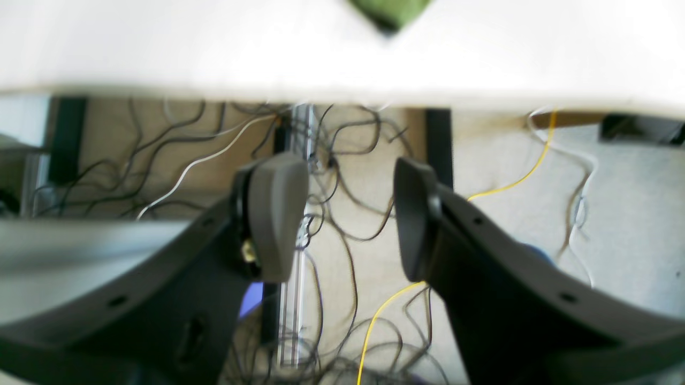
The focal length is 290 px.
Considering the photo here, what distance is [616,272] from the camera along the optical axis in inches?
36.99

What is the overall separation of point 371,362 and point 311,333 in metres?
0.21

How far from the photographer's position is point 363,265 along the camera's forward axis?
0.94 metres

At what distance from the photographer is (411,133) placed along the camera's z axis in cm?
98.2

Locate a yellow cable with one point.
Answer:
[529,175]

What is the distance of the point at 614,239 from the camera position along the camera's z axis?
0.95m

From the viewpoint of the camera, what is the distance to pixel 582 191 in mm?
962

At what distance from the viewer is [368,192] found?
96.4 cm

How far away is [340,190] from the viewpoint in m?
0.96

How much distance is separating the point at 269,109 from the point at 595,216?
1.13 meters

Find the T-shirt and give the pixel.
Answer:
(388, 12)

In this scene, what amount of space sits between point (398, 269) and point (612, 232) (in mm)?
715

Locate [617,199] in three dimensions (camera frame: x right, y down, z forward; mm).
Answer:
(910, 22, 963)

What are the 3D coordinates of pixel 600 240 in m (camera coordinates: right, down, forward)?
(0.839, 0.156, 0.948)

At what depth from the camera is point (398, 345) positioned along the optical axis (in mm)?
909

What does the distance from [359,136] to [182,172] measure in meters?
0.59
